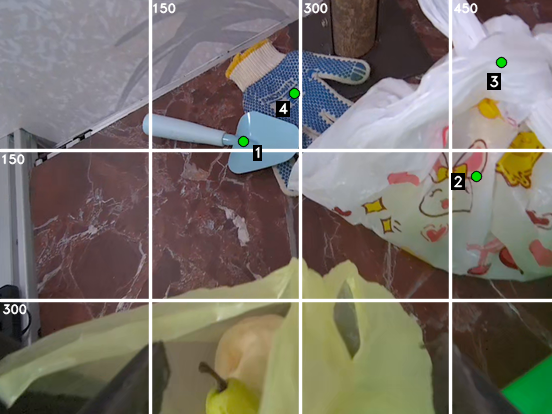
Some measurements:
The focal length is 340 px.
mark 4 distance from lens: 0.409 m
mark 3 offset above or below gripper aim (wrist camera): up 0.052 m
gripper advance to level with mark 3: 0.134 m
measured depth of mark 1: 0.392 m
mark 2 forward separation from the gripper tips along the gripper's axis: 0.157 m
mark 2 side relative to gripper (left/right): right
